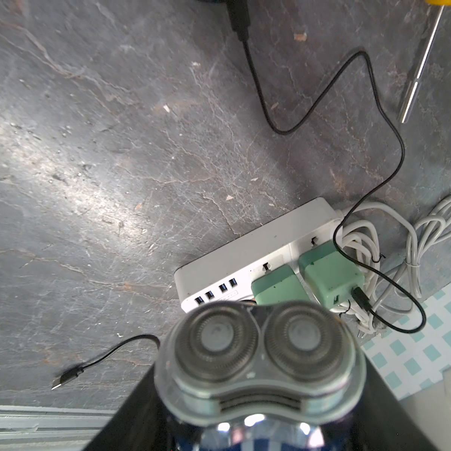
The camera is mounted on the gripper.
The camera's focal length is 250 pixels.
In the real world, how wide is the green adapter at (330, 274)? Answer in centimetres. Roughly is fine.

~4 centimetres.

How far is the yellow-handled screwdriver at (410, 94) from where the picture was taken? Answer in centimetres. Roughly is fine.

~21 centimetres.

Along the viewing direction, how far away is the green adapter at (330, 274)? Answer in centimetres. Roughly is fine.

~22 centimetres.

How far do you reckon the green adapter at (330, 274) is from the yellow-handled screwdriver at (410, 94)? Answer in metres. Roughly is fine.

~0.16 metres.

